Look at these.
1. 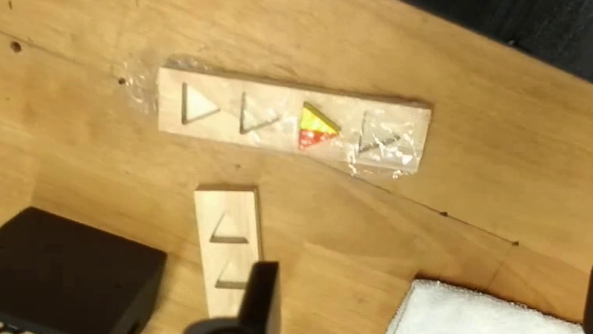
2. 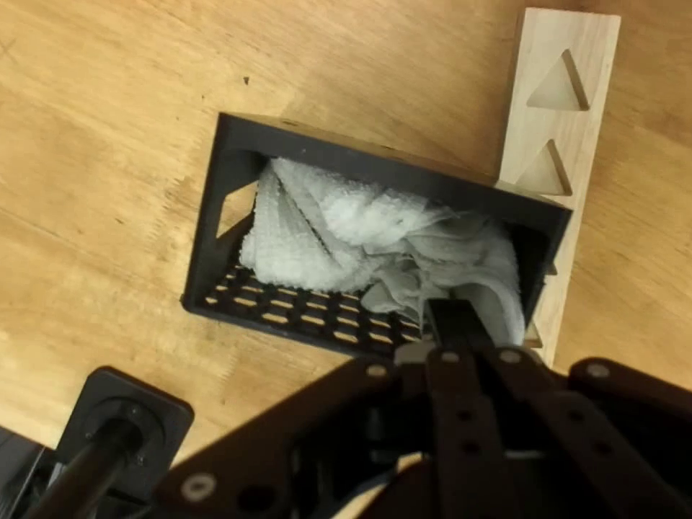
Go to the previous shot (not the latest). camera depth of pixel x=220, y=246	51.3 centimetres
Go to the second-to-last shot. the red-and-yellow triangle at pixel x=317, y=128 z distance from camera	44.4 centimetres
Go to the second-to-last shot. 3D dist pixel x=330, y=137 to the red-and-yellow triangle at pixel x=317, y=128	1.2 centimetres
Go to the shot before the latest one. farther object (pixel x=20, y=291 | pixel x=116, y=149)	pixel x=116, y=149
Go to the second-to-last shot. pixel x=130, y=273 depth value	50.0 centimetres
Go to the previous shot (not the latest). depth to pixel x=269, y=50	45.5 centimetres
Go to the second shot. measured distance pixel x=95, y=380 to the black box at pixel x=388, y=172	27.4 centimetres
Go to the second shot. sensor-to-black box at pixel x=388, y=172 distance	18.5 centimetres
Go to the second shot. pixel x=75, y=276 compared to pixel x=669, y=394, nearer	pixel x=669, y=394
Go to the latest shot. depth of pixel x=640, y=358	34.6 centimetres
